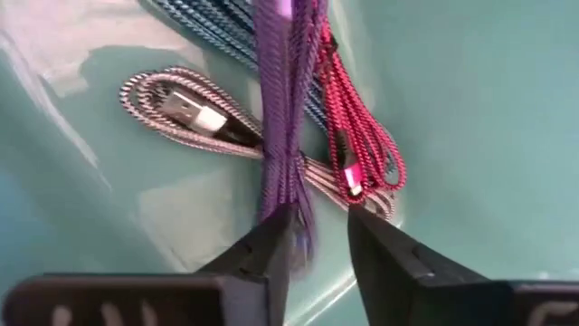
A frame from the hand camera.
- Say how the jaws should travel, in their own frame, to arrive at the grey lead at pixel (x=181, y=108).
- 56 millimetres left; 36 millimetres up; 26 millimetres forward
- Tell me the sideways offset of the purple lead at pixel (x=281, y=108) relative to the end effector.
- 14 millimetres left
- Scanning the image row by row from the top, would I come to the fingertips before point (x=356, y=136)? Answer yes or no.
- no
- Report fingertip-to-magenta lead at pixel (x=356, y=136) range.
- approx. 69 millimetres
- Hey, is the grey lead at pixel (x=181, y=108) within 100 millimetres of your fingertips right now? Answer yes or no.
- yes
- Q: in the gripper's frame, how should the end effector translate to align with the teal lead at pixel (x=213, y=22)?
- 44 millimetres left; 71 millimetres up
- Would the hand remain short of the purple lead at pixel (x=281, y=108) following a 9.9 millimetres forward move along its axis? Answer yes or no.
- yes
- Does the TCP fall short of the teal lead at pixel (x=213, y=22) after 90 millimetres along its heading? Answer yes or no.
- no
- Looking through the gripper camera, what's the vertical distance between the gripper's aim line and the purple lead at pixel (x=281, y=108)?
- 37 millimetres up
